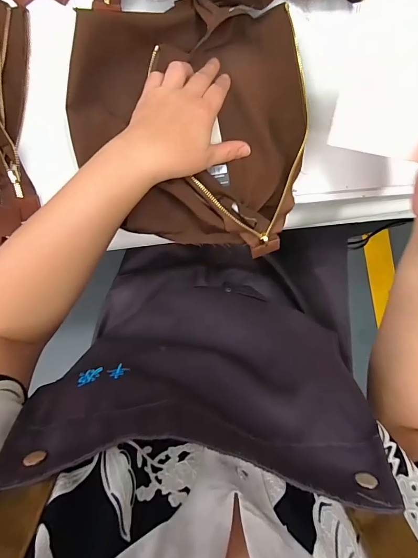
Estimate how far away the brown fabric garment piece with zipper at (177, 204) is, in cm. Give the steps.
Opposite edges: (186, 3), (186, 243)
Actual size ≈ 25.9 cm
Size in pixels = 243 - 3 = 240 px
Focal length ≈ 340 px
Depth = focal length * actual size / size in pixels = 340 * 25.9 / 240 = 36.7 cm
